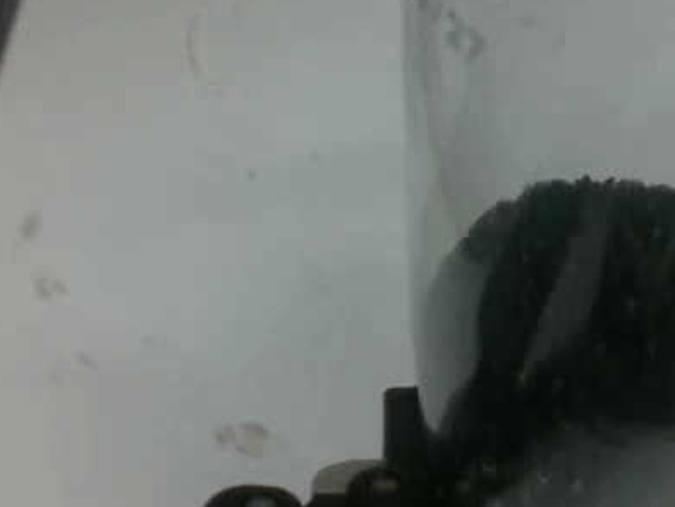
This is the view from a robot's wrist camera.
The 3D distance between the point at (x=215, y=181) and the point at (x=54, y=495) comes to 5.8 inches.
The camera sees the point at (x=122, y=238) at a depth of 18.2 inches.
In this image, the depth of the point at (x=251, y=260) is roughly 17.1 inches.
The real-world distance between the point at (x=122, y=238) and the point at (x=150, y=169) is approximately 1.5 inches.
